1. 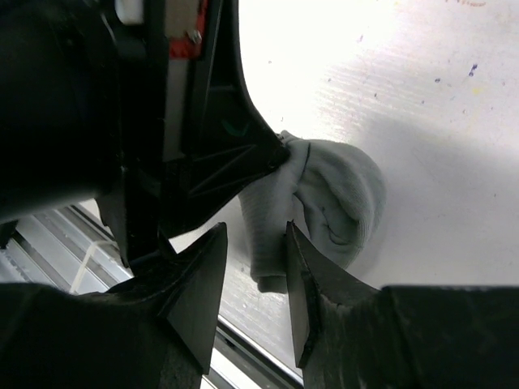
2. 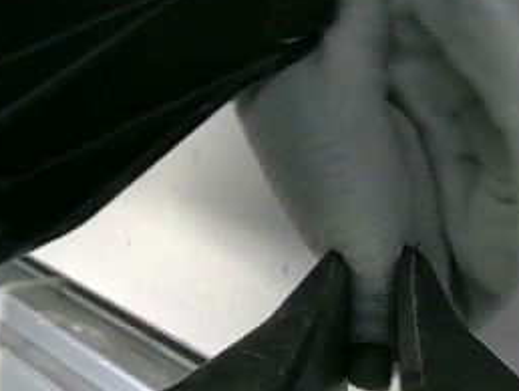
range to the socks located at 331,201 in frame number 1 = 16.6 cm
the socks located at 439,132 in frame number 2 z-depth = 14.7 cm
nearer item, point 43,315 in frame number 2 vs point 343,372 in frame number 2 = Point 343,372 in frame number 2
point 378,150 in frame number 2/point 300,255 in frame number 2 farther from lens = Point 300,255 in frame number 2
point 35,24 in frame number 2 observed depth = 12.5 cm
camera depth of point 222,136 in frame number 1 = 12.7 cm
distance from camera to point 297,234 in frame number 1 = 13.0 cm
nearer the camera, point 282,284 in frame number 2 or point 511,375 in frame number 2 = Point 511,375 in frame number 2
